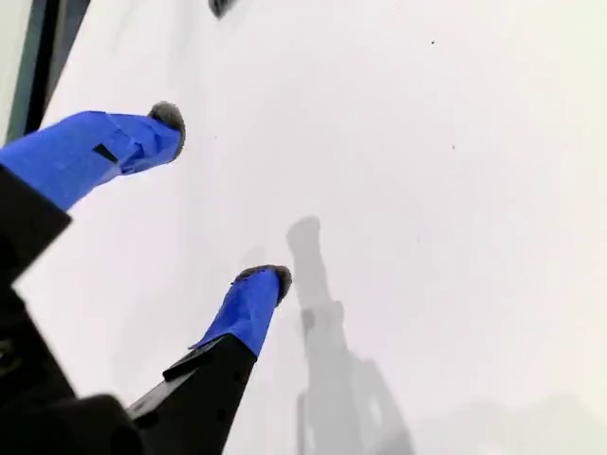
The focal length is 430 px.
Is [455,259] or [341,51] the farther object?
[341,51]

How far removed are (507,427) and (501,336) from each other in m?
0.023

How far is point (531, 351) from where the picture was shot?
0.359ft

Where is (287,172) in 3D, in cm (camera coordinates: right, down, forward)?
(-0.8, -2.3, 18.0)

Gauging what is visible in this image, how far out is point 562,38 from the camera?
110mm

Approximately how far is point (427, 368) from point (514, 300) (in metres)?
0.031

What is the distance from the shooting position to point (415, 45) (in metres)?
0.140

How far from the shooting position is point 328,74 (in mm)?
170

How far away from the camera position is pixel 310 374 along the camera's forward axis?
6.20 inches

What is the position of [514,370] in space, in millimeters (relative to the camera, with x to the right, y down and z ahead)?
(54, 37, 112)

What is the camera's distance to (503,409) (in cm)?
11.2

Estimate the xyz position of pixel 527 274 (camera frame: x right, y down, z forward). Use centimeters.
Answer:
(5.7, 1.2, 11.2)

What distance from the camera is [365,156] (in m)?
0.149

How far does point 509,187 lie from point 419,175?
26 millimetres

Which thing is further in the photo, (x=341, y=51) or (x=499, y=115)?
(x=341, y=51)

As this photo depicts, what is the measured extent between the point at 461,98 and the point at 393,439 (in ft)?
0.342

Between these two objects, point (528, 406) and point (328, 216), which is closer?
point (528, 406)

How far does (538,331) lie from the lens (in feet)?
0.358

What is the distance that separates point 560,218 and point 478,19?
6.2 centimetres

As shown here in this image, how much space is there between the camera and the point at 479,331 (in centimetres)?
11.7

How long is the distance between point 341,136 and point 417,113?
0.033m
